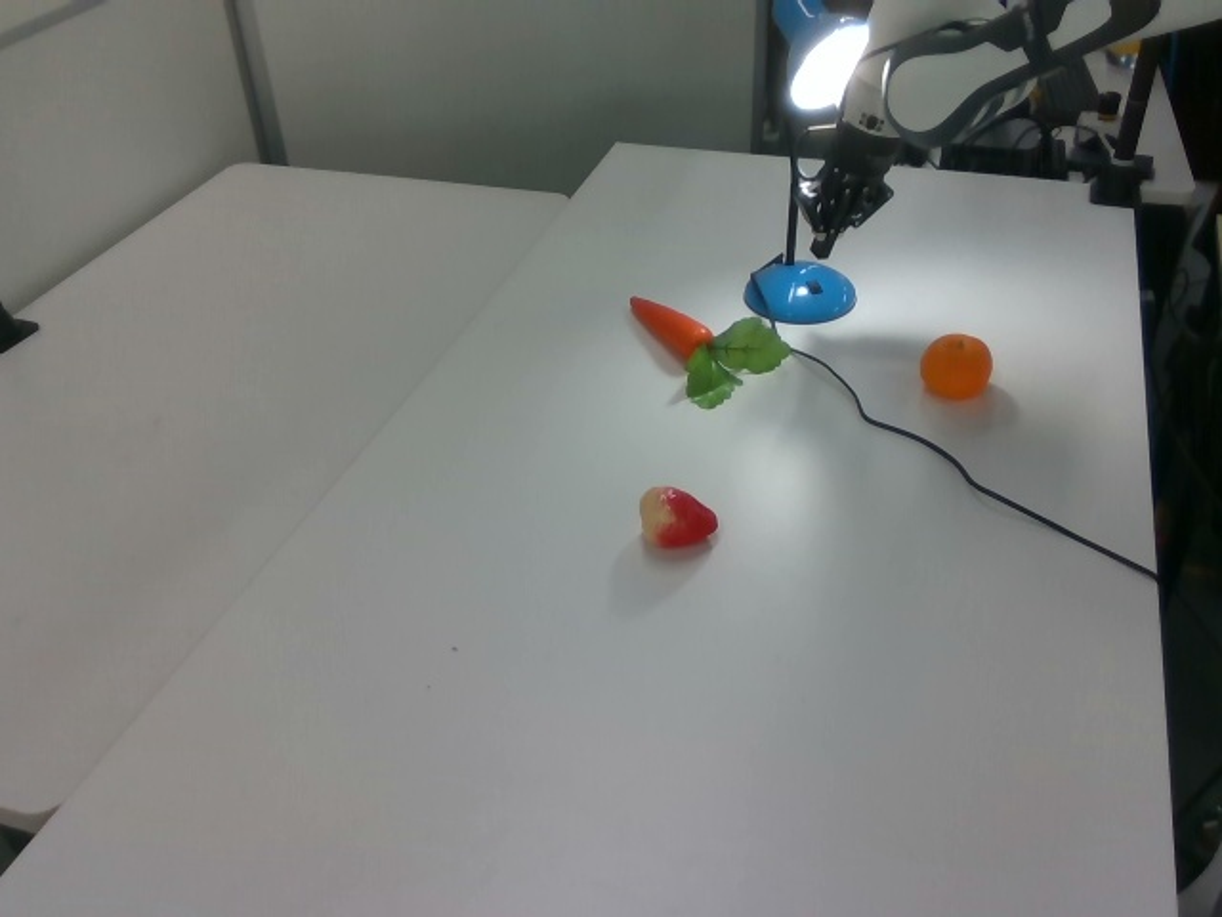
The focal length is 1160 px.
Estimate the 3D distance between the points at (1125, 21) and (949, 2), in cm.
20.5
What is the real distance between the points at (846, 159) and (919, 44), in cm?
19.8
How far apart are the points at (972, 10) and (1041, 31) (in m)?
0.142
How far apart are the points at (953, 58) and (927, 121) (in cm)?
5.8
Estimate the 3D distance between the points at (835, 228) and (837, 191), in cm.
5.4
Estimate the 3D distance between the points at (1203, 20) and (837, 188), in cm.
40.9
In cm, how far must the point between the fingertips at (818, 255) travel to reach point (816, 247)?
2.2
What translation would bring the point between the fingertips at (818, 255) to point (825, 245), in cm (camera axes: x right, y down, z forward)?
0.4, -0.7, -2.5
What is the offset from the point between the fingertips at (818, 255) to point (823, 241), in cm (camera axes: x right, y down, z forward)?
0.2, -1.1, -2.5
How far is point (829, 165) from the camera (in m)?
1.258
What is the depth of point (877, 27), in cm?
114.0
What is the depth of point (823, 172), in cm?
126.9
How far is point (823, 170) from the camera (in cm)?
126.9
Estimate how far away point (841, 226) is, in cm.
132.7
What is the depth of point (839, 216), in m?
1.306
